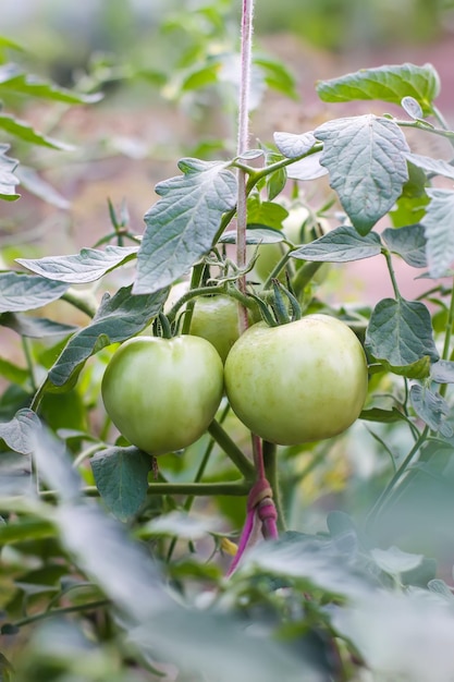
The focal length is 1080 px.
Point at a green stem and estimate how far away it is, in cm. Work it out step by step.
Location: (176, 489)
Edge pixels: (39, 494), (248, 487)
Span in pixels = √((248 - 39)² + (494 - 487)²) = 209 px
True span ≈ 12.3 cm
Depth = focal length · true span / span in pixels = 1080 · 12.3 / 209 = 63.6 cm
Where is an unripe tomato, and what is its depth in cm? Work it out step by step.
Location: (297, 379)
Edge pixels: (225, 390), (366, 369)
Span in pixels = √((366 - 225)² + (390 - 369)²) = 143 px
True span ≈ 7.1 cm
Depth = focal length · true span / span in pixels = 1080 · 7.1 / 143 = 53.6 cm
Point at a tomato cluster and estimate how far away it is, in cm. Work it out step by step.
Location: (250, 379)
Edge pixels: (102, 390), (366, 370)
Span in pixels = √((366 - 102)² + (390 - 370)²) = 265 px
True span ≈ 13.4 cm
Depth = focal length · true span / span in pixels = 1080 · 13.4 / 265 = 54.6 cm
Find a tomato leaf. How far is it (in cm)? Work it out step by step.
Location: (183, 222)
Edge pixels: (140, 293), (219, 162)
Span in pixels = √((219 - 140)² + (293 - 162)²) = 153 px
True span ≈ 7.5 cm
Depth = focal length · true span / span in pixels = 1080 · 7.5 / 153 = 52.9 cm
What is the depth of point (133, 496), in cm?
57.3
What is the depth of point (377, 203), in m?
0.518
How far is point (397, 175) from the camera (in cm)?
52.5
